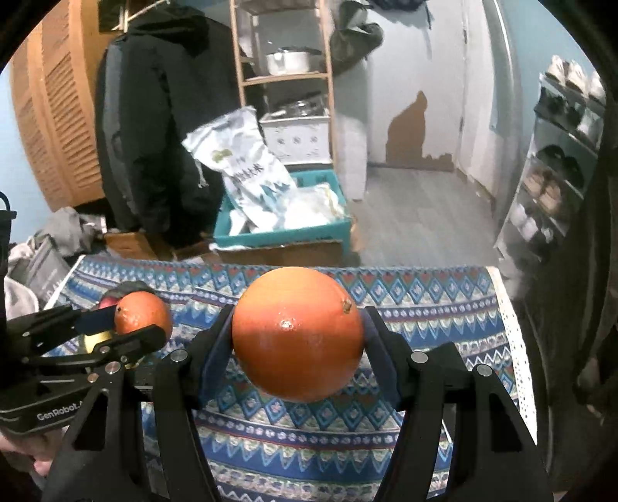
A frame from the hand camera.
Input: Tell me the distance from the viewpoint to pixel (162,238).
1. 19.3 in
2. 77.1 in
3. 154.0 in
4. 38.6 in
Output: 4. 38.6 in
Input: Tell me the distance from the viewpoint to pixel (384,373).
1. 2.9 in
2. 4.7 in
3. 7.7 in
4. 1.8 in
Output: 1. 2.9 in
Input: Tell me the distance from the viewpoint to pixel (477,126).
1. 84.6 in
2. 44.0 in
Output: 2. 44.0 in
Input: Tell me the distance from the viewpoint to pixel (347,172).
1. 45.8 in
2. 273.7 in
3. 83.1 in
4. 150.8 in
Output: 1. 45.8 in
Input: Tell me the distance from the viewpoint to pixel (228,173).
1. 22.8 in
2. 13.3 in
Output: 1. 22.8 in
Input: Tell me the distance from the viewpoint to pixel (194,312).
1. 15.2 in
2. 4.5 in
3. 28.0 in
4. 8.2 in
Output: 1. 15.2 in
